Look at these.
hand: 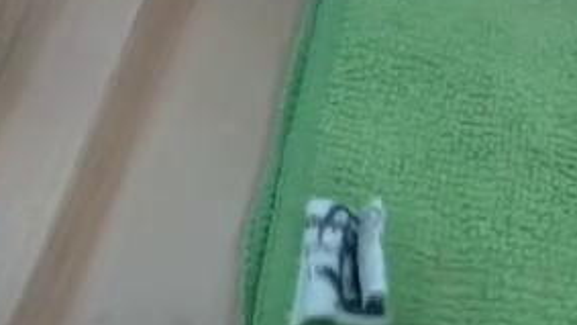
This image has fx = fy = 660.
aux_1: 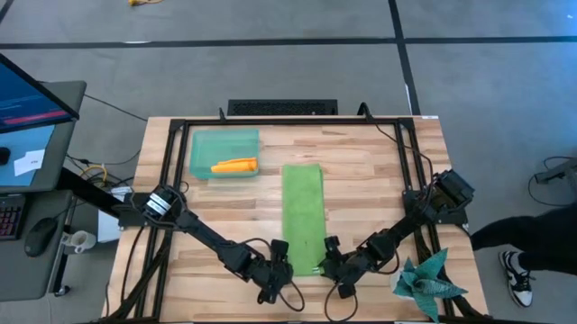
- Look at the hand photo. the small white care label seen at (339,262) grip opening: 1.4 centimeters.
